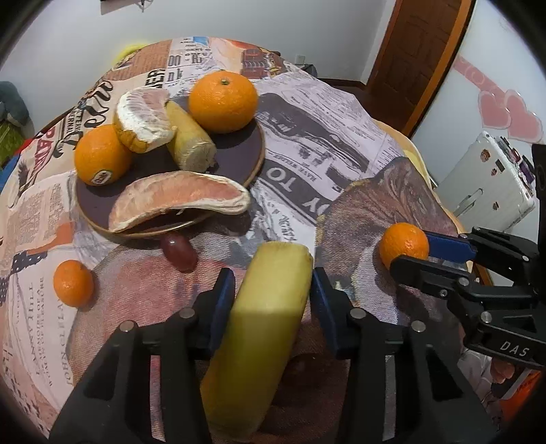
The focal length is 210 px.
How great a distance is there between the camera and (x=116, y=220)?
0.11m

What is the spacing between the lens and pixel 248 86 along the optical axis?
168 mm

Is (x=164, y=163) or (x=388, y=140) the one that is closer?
(x=164, y=163)

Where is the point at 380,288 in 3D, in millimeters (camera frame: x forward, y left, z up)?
(130, -76, -48)

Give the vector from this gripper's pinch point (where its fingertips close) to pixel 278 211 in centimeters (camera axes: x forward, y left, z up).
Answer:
(2.7, -0.4, 4.1)

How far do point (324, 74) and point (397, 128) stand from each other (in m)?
0.86

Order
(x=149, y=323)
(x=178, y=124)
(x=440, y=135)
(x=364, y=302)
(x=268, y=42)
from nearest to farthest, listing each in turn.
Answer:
(x=149, y=323) < (x=364, y=302) < (x=178, y=124) < (x=440, y=135) < (x=268, y=42)

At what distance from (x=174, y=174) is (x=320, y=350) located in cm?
14.8

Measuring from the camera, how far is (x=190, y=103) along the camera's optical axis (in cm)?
16.1

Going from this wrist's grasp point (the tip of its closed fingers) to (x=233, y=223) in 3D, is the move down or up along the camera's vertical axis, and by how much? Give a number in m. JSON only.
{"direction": "up", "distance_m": 0.032}

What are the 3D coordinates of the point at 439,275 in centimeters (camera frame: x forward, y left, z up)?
(8.9, -9.4, -3.1)

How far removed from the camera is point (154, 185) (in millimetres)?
126

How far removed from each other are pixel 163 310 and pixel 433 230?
269 millimetres

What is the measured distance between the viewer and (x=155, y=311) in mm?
105

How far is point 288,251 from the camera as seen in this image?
0.11m

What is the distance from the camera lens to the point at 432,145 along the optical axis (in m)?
0.95

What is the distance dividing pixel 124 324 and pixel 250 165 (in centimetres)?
14.4

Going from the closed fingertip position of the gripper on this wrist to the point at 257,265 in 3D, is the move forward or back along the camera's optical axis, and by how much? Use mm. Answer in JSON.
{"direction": "back", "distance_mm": 24}

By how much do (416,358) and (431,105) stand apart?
1.38 m

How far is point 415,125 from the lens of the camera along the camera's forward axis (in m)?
0.99

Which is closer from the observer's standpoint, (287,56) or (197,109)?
(197,109)

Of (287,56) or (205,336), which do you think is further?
(287,56)

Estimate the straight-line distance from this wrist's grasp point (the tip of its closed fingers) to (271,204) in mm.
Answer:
56

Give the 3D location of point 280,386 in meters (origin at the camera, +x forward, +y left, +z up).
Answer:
(0.088, -0.004, -0.091)

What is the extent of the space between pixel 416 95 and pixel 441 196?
1275mm

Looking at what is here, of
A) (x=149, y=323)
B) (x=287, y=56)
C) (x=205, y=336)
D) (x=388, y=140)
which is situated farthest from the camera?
(x=287, y=56)

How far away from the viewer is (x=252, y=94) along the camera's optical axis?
0.17 m
